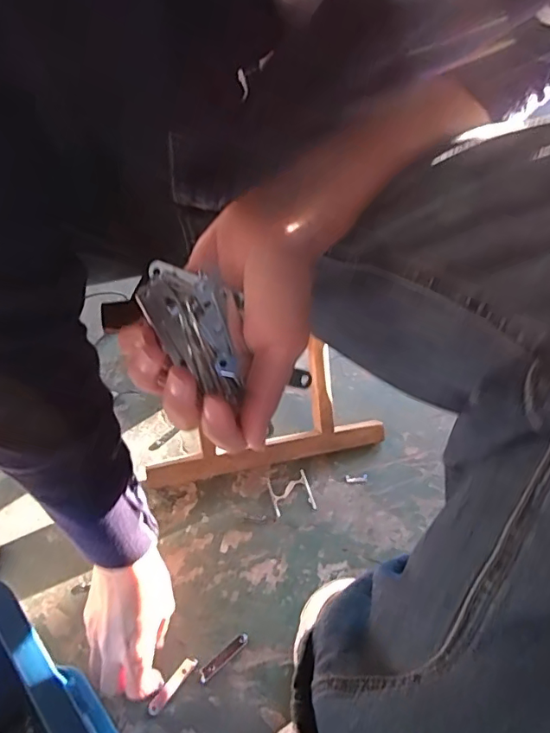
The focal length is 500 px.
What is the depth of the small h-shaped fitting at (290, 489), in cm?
58.7
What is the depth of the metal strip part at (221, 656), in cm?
47.1
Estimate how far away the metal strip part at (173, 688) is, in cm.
45.3
